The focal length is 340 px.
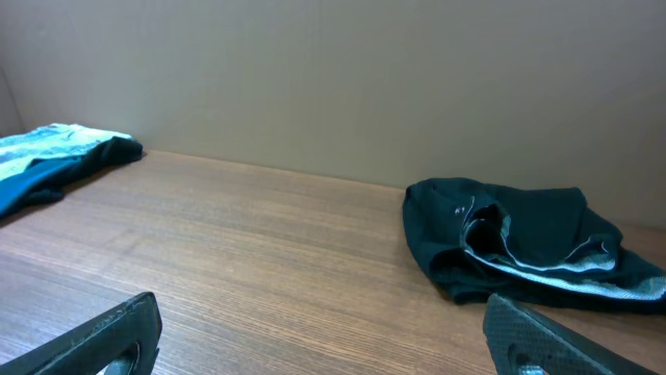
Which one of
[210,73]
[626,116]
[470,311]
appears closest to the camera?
[470,311]

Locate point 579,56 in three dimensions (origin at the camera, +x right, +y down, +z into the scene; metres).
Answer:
(0.337, -0.175, 0.452)

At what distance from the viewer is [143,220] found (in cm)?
49.0

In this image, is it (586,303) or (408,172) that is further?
(408,172)

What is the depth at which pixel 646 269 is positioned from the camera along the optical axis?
33.2cm

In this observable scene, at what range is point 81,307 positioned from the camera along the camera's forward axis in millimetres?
336

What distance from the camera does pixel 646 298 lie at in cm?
31.9

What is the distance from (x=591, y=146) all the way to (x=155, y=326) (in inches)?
23.93

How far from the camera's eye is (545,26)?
0.447 meters

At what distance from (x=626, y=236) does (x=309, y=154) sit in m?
0.524

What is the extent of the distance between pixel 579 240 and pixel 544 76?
23.3cm

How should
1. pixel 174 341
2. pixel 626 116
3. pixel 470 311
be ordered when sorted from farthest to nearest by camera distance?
pixel 626 116, pixel 470 311, pixel 174 341

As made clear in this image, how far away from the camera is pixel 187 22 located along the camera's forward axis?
598 millimetres

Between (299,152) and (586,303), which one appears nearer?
(586,303)

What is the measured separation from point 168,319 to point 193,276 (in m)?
0.064

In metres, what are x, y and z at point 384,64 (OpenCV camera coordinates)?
(0.086, -0.193, 0.532)

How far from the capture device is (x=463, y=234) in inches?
14.81

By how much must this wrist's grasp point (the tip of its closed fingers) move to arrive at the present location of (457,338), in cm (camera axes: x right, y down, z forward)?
(12.2, 11.0, 22.5)

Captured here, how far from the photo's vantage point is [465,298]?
1.188 ft

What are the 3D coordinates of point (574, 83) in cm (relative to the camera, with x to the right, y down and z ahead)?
(34.4, -14.4, 46.8)

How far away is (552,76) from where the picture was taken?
18.61 inches

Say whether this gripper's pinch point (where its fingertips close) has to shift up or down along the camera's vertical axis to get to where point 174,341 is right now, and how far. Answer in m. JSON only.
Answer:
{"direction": "down", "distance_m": 0.106}

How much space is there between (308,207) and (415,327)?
26.7 cm

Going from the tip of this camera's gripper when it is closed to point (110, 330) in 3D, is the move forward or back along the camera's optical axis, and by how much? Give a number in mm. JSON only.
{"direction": "back", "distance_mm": 22}

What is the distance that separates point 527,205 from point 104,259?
57.2cm

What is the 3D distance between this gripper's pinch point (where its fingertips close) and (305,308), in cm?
26.9
